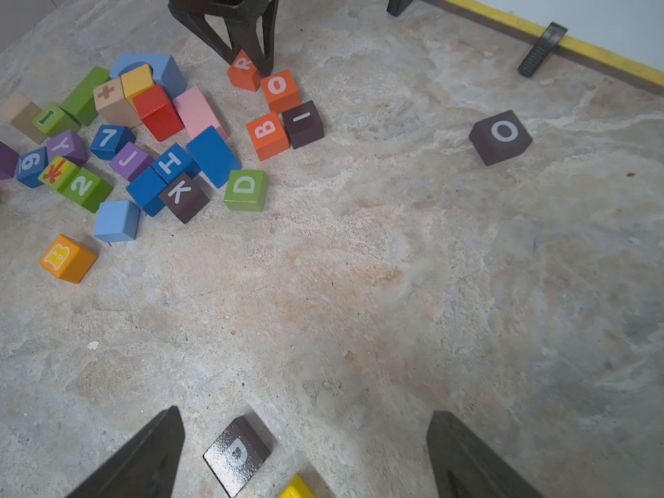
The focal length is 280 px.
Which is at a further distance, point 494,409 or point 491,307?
point 491,307

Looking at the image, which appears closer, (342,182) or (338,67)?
(342,182)

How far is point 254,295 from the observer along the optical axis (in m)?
0.216

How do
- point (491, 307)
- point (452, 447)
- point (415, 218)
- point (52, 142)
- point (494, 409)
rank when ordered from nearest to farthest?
1. point (452, 447)
2. point (494, 409)
3. point (491, 307)
4. point (415, 218)
5. point (52, 142)

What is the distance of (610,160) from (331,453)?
0.941 feet

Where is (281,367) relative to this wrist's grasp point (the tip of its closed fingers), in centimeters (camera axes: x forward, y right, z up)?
(10.3, -2.8, -2.4)

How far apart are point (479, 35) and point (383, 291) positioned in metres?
0.254

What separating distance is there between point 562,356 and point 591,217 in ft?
0.324

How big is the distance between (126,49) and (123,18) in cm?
6.2

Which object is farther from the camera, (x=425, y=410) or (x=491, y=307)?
(x=491, y=307)

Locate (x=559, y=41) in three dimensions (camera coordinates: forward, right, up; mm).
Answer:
(246, 175, 150)

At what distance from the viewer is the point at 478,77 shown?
276mm

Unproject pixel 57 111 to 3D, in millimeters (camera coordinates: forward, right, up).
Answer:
(276, -293, 137)

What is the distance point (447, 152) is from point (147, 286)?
0.277 meters

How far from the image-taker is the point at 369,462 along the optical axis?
17.3 cm

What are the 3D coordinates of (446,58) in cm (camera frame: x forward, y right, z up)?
(28.6, 10.6, 16.8)

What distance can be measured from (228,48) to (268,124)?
9.1 centimetres

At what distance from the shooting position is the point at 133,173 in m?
0.245

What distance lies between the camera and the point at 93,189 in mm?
242

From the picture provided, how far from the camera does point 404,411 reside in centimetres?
18.2

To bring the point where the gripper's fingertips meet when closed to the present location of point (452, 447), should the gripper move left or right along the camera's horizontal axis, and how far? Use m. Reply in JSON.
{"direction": "right", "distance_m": 0.044}

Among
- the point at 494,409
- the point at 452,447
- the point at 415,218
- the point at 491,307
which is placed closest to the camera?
the point at 452,447

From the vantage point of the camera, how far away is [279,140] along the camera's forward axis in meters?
0.248

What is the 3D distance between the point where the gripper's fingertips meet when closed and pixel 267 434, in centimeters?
11.4

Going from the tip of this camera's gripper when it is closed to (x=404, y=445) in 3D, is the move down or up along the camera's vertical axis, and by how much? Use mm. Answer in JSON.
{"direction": "down", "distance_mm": 60}

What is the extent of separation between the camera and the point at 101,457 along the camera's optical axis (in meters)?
0.178

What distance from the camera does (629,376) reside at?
18.5cm
